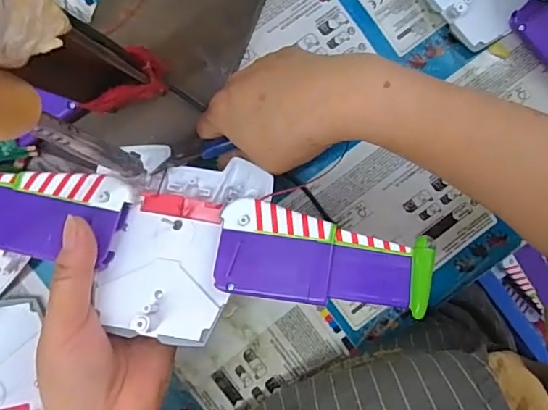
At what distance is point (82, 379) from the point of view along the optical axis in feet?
0.893

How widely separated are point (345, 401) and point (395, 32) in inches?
9.74

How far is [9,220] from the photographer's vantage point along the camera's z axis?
30.3 cm

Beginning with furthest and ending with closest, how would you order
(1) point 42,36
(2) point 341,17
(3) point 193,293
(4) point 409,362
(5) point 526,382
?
(2) point 341,17 > (3) point 193,293 > (4) point 409,362 > (5) point 526,382 > (1) point 42,36

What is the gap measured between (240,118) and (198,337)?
0.408 feet

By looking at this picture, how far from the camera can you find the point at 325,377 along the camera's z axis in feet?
0.964

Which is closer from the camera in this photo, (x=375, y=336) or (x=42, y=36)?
(x=42, y=36)

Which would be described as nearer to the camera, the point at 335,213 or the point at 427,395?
the point at 427,395

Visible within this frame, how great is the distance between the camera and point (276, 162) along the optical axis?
11.36 inches

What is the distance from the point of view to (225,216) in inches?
11.28

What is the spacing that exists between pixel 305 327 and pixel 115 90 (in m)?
0.207

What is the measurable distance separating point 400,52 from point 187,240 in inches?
7.84

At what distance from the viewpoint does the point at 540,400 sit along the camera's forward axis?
0.706 feet

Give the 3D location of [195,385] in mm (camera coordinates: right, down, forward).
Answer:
(-53, 129, 373)

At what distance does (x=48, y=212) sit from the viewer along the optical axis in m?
0.300

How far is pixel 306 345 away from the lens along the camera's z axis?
0.366 metres

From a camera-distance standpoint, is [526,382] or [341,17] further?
[341,17]

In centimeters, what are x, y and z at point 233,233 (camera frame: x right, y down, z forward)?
(-2.1, 1.5, 28.4)

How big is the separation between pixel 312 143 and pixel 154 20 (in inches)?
6.06

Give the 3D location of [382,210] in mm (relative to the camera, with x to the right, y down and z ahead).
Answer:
(82, 4, 355)

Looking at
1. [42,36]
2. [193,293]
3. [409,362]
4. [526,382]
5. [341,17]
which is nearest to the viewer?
[42,36]

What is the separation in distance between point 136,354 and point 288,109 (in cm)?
16.5

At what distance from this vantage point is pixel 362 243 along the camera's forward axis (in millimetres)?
275
